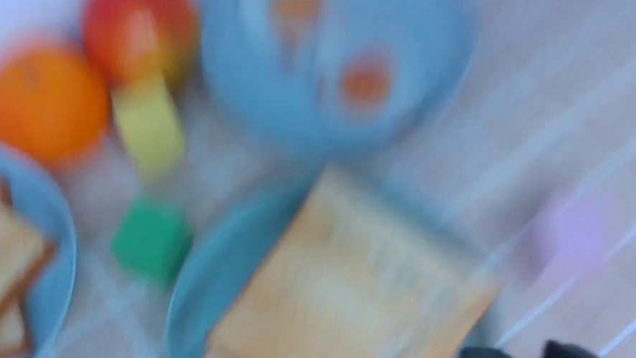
Check whether the green cube measures more than 2.2 inches from side to side.
Options: Yes | No
No
What depth does the camera see the blue-grey plate at?
Options: 15.6 inches | 9.1 inches | 26.7 inches | 45.7 inches
15.6 inches
Find the depth of the green cube.
Options: 30.2 inches | 6.5 inches | 64.8 inches | 14.0 inches
14.0 inches
